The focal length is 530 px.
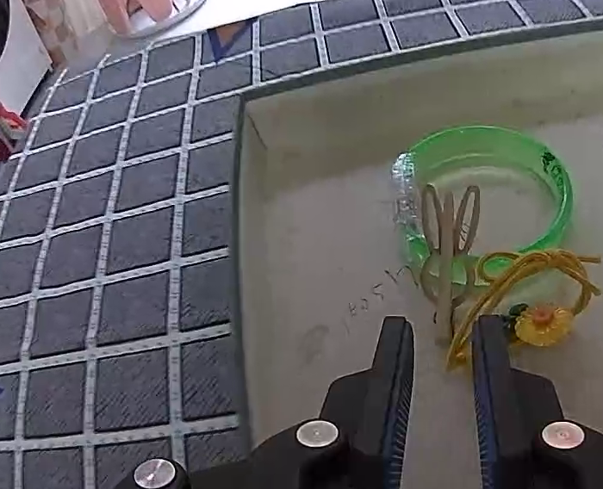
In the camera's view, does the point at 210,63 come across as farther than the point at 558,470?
Yes

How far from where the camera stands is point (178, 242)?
0.820 feet

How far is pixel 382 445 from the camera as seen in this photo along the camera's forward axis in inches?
2.98

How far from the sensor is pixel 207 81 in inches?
12.91

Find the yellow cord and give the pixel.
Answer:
(525, 284)

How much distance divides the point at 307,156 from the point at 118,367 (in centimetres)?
13.1

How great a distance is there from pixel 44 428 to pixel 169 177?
144 millimetres

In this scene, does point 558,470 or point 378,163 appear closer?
point 558,470

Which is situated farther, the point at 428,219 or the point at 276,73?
the point at 276,73

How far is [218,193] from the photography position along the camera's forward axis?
26.3 cm

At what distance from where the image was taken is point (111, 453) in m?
0.194

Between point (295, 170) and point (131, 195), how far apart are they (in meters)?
0.096

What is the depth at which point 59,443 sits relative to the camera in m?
0.202

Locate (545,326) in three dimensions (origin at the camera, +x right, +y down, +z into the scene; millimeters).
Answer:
(80, 29, 163)

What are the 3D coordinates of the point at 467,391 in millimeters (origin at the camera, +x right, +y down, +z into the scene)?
(54, 51, 169)

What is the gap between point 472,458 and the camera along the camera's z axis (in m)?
0.155

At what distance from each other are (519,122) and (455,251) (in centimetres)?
9.5

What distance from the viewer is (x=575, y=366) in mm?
161
